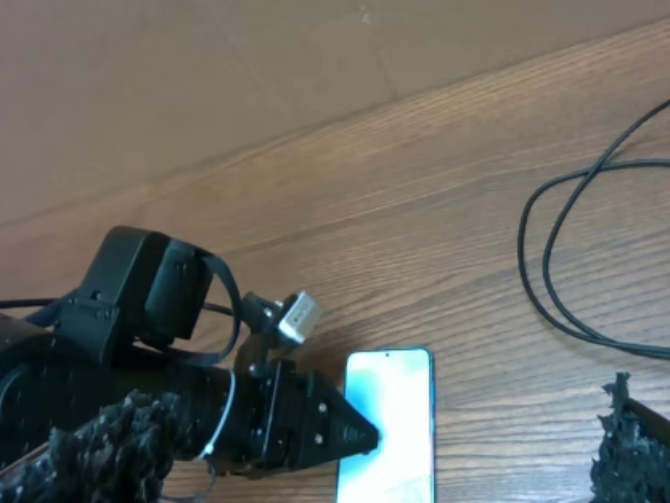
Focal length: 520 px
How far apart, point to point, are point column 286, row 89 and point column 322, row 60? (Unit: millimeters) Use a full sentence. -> A string stretched from point column 286, row 89 to point column 322, row 60 would measure 61 millimeters.
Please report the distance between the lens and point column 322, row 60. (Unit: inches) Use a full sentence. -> Point column 322, row 60 is at a depth of 23.2 inches.
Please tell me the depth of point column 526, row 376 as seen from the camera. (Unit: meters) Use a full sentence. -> Measured from the camera, point column 526, row 376 is 0.397 meters away.
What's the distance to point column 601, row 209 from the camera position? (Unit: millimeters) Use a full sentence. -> Point column 601, row 209 sits 436 millimeters from the camera.
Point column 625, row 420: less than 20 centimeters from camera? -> Yes.
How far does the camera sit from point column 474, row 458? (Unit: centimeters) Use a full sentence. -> Point column 474, row 458 has a depth from the camera of 38.5 centimeters.
